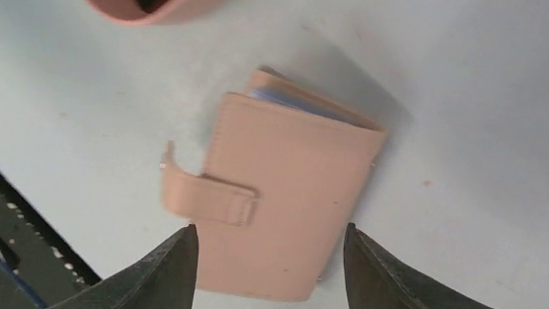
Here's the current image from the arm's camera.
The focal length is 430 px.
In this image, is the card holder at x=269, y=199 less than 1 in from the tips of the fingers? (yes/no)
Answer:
no
